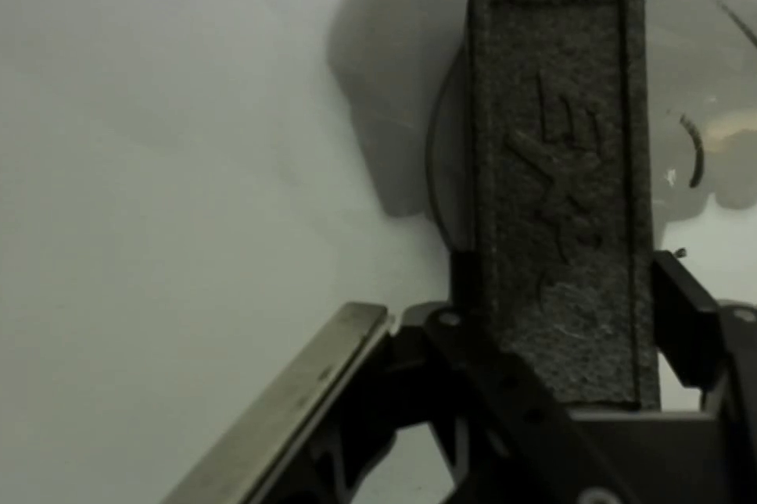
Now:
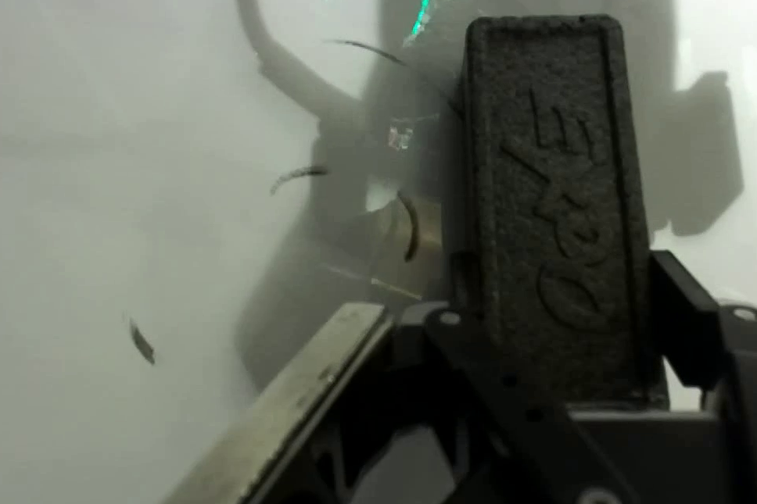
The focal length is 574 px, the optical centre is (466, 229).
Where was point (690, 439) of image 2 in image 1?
on the gripper
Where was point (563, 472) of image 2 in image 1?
on the gripper
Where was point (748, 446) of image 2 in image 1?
on the gripper
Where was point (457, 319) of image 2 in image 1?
on the gripper
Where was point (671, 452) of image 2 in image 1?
on the gripper
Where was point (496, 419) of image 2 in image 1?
on the gripper
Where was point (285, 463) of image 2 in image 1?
on the gripper
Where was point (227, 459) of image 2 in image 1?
on the gripper
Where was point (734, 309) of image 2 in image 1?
on the gripper
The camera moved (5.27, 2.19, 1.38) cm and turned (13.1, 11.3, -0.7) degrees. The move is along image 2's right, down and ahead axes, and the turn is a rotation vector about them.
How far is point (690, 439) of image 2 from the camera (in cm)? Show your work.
Same point in image 1: it moves with the camera, so can't triangulate
Depth ≈ 9.2 cm
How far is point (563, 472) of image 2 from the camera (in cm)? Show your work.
Same point in image 1: it moves with the camera, so can't triangulate
Depth ≈ 7.3 cm
